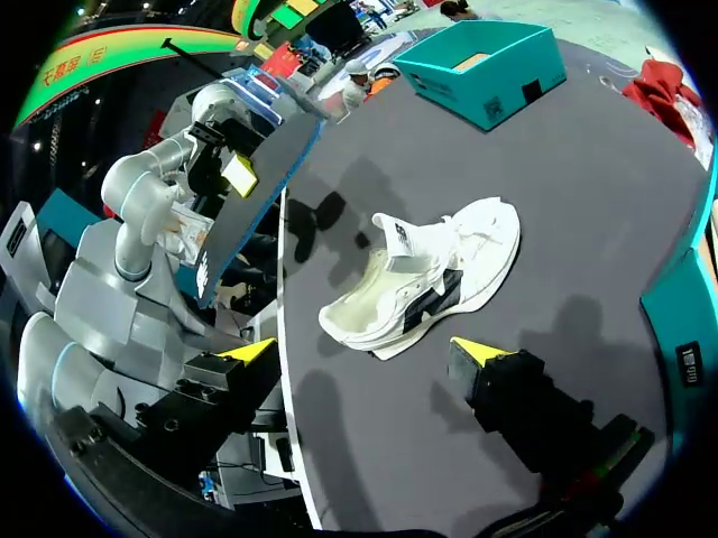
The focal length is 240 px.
Input: What's the distance from my viewpoint to the spot at (341, 382) in mm? Roughly is fine.
Output: 371 mm
Input: Which one is more distant from the lens: the shoe at (432, 279) or the insole at (239, 174)?
Output: The shoe
Input: depth of the spot at (328, 112)
(Unit: mm) Roughly is fine.
Output: 3430 mm
Input: Please verify whether the lens is less than 400 mm from the spot at (260, 197). Yes or no?
Output: Yes
Input: The spot at (459, 209) closer than 500 mm to the lens? Yes or no?
Output: Yes
Input: Depth to the spot at (285, 293), please. (Unit: mm) Roughly is fine.
Output: 605 mm
Input: How far is the spot at (377, 427) from where the picture was taken in mm? Roughly is fine.
Output: 293 mm
